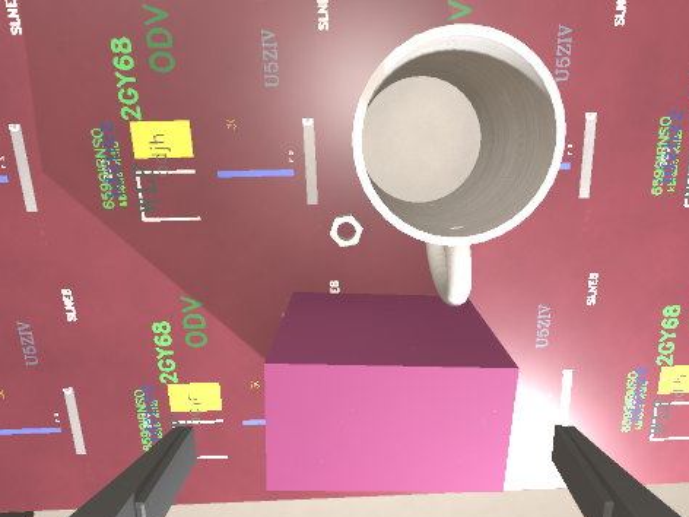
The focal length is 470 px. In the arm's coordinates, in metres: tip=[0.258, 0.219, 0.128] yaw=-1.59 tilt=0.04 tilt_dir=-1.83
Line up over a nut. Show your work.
Nut: at (353, 237)
Where the gripper would land: (364, 291)
Error right in the image ≈ -0.007 m
Error up in the image ≈ 0.034 m
Image right, in the arm's axes = (cos(yaw), sin(yaw)) = (cos(-1.59), sin(-1.59)) = (-0.019, -1.000)
Image up, in the arm's axes = (-sin(yaw), cos(yaw)) = (1.000, -0.019)
Move = error right × image right + error up × image up = -0.007 × (-0.019, -1.000) + 0.034 × (1.000, -0.019) = (0.034, 0.006) m
Goal = tip + move = (0.258, 0.219) + (0.034, 0.006) = (0.292, 0.225) m
Length of the move = √(0.034² + 0.006²) = 0.035 m
Lined up before moving (within 0.02 m)? 0.035 ≥ 0.02, so no
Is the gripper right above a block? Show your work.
Block: at (387, 396)
Where the gripper would land: (364, 291)
Error right in the image ≈ 0.007 m
Error up in the image ≈ -0.015 m
Image right, in the arm's axes = (cos(yaw), sin(yaw)) = (cos(-1.59), sin(-1.59)) = (-0.019, -1.000)
Image up, in the arm's axes = (-sin(yaw), cos(yaw)) = (1.000, -0.019)
Move = error right × image right + error up × image up = 0.007 × (-0.019, -1.000) + (-0.015) × (1.000, -0.019) = (-0.015, -0.007) m
Goal = tip + move = (0.258, 0.219) + (-0.015, -0.007) = (0.243, 0.212) m
Length of the move = √((-0.015)² + (-0.007)²) = 0.017 m
Lined up (within 0.02 m)? 0.017 < 0.02, so yes
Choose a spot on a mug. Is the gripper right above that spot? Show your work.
Mug: at (459, 142)
Where the gripper would land: (364, 291)
Error right in the image ≈ 0.050 m
Error up in the image ≈ 0.084 m
Image right, in the arm's axes = (cos(yaw), sin(yaw)) = (cos(-1.59), sin(-1.59)) = (-0.019, -1.000)
Image up, in the arm's axes = (-sin(yaw), cos(yaw)) = (1.000, -0.019)
Move = error right × image right + error up × image up = 0.050 × (-0.019, -1.000) + 0.084 × (1.000, -0.019) = (0.083, -0.052) m
Goal = tip + move = (0.258, 0.219) + (0.083, -0.052) = (0.341, 0.167) m
Length of the move = √(0.083² + (-0.052)²) = 0.098 m
Lined up (within 0.02 m)? 0.098 ≥ 0.02, so no
